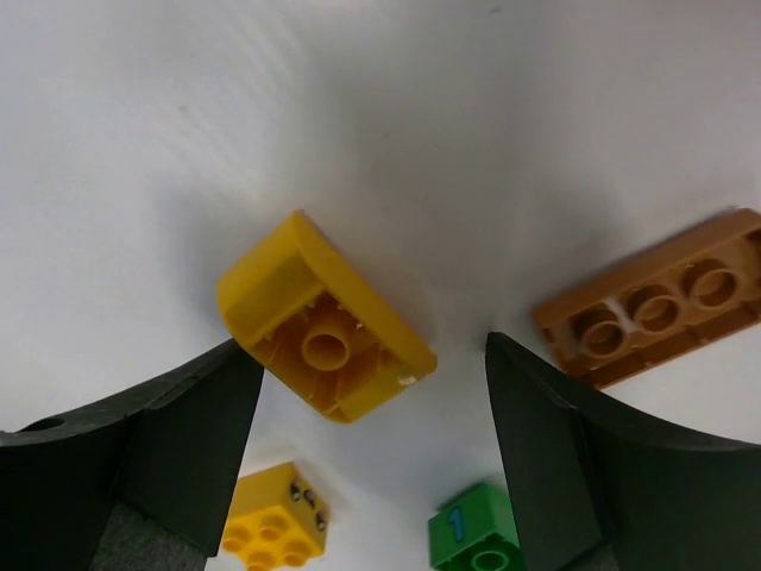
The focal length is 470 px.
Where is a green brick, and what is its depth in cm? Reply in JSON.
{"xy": [482, 528], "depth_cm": 16.2}
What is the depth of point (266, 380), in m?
0.157
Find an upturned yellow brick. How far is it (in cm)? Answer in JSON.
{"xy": [327, 322], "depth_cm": 12.3}
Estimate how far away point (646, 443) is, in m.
0.061
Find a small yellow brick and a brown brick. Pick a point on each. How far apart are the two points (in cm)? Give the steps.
Small yellow brick: at (275, 518), depth ≈ 16.2 cm
Brown brick: at (654, 299), depth ≈ 12.7 cm
Offset across the image ≈ 13.7 cm
Depth offset = 16.2 - 12.7 = 3.5 cm
Total distance = sqrt(offset across the image^2 + depth offset^2) = sqrt(13.7^2 + 3.5^2) = 14.1 cm
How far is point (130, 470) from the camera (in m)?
0.075
